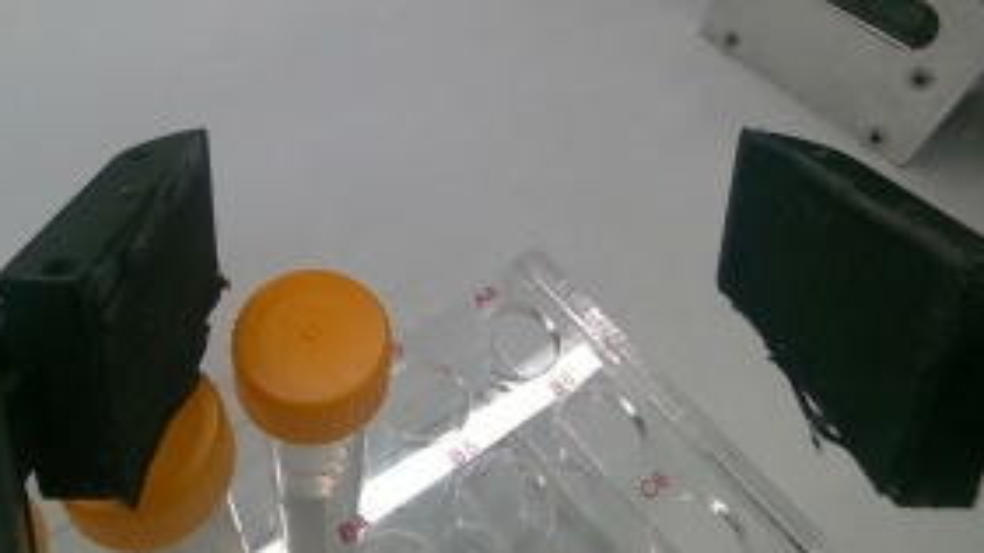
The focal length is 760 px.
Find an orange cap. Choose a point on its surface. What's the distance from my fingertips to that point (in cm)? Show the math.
Where the fingertips would meet: pixel (459, 181), depth ≈ 11.2 cm
Orange cap: pixel (313, 334), depth ≈ 9.8 cm
Forward = object depth − fingertip depth = 9.8 − 11.2 = -1.4 cm
Right of the fingertips ≈ -2.0 cm
Down from the fingertips ≈ 1.9 cm
Straight-line distance = √(forward² + right² + down²) = √((-1.4)² + (-2.0)² + 1.9²) = 3.1 cm
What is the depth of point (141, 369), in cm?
7.4
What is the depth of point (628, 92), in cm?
31.7
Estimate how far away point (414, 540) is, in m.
0.131
